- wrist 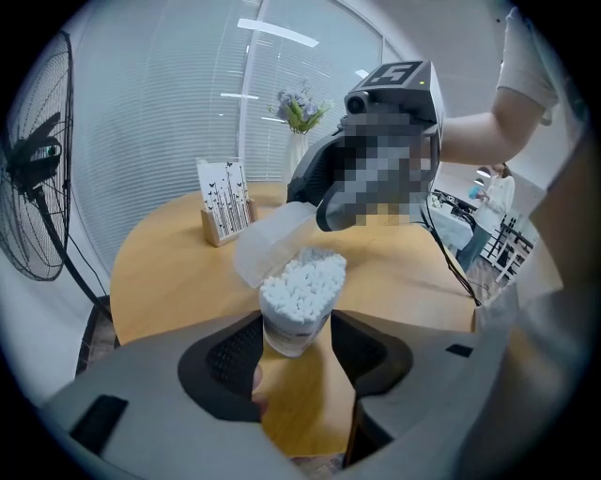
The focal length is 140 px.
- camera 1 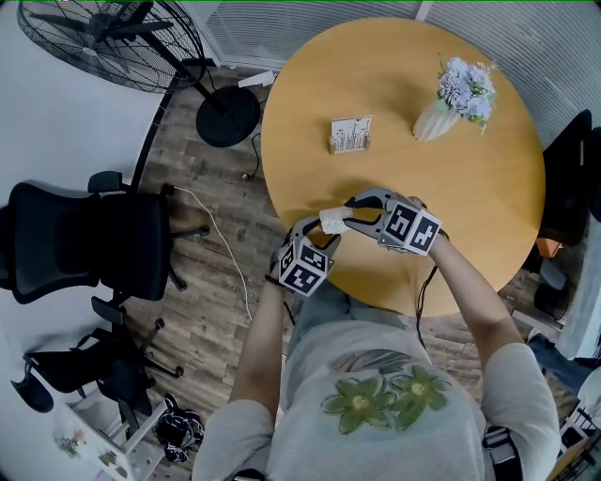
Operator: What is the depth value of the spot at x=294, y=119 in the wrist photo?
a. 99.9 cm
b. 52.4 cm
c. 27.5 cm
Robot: c
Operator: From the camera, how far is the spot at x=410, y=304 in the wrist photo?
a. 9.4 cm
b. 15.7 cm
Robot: b
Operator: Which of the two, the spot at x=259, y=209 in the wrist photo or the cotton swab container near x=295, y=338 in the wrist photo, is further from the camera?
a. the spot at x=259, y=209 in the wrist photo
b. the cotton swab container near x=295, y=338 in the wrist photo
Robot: a
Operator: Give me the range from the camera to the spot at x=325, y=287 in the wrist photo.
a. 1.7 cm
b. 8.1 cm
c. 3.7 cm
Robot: b
